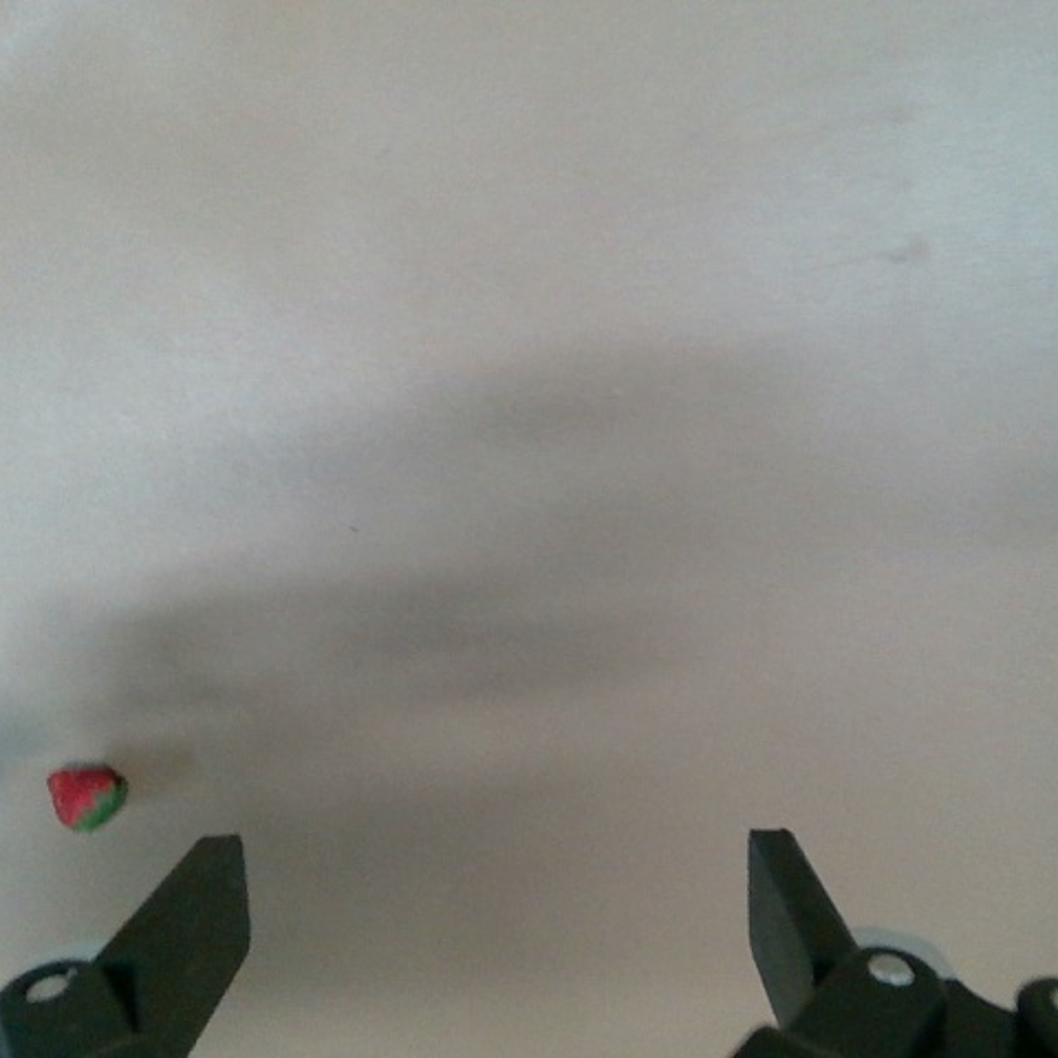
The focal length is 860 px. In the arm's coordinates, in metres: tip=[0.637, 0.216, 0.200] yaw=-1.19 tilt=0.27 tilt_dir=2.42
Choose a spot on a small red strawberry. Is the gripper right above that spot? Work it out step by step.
Small red strawberry: pixel (91, 792)
Spot straight below the gripper: (641, 562)
Error right in the picture ~ -0.277 m
Error up in the picture ~ -0.132 m
Picture right, in the arm's axes = (cos(yaw), sin(yaw)) = (cos(-1.19), sin(-1.19)) = (0.372, -0.928)
Picture up, in the arm's axes = (-sin(yaw), cos(yaw)) = (0.928, 0.372)
Move = error right * picture right + error up * picture up = -0.277 * (0.372, -0.928) + (-0.132) * (0.928, 0.372) = (-0.226, 0.208) m
New position = tip + move = (0.637, 0.216) + (-0.226, 0.208) = (0.411, 0.424) m
Distance to move = sqrt((-0.226)**2 + 0.208**2) = 0.307 m
Lined up (within 0.02 m)? 0.307 >= 0.02, so no
